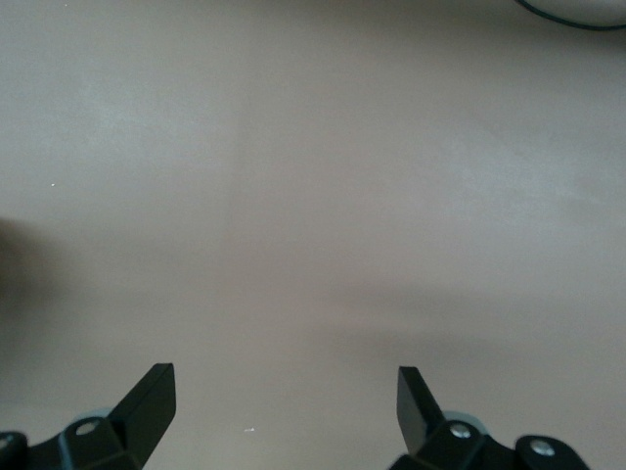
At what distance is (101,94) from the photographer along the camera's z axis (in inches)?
18.72

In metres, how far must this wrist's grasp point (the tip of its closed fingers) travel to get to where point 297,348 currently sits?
0.380

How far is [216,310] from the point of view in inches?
20.34

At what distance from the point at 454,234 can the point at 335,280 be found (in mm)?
180

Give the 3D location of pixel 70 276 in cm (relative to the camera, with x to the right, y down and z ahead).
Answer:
(-32.4, 5.3, 49.7)

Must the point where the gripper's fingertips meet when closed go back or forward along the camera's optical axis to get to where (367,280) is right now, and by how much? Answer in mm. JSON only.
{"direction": "forward", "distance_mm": 365}

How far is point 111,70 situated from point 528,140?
0.563 m

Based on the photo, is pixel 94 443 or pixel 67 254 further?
pixel 67 254

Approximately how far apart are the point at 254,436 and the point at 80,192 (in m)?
0.410

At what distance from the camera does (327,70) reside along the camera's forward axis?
494mm

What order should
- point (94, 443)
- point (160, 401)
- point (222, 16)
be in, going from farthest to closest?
point (222, 16), point (160, 401), point (94, 443)

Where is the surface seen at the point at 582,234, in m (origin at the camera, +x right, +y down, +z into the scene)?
(0.389, -0.003, 0.547)

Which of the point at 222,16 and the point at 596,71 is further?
the point at 596,71

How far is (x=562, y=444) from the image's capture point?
0.096 meters

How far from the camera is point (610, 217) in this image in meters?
0.547

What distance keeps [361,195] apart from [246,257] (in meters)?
0.176

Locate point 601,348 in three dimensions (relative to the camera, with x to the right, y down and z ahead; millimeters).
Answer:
(433, 169, 568)

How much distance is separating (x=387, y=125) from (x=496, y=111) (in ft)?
0.505

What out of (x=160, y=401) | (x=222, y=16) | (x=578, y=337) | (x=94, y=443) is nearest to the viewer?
(x=94, y=443)

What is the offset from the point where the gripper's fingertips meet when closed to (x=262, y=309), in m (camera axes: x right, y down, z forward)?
(-0.062, 0.041, 0.358)

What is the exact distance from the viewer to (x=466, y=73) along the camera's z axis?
1.669 feet

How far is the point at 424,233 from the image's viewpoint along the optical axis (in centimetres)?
52.8

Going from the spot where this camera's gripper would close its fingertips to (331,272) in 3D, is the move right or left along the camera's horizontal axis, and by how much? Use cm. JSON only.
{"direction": "right", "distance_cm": 3.2}

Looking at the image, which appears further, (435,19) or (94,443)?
(435,19)

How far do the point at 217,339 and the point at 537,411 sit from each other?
49.2cm

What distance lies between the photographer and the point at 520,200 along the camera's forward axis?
1.751 ft

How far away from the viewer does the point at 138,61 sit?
47.5 centimetres
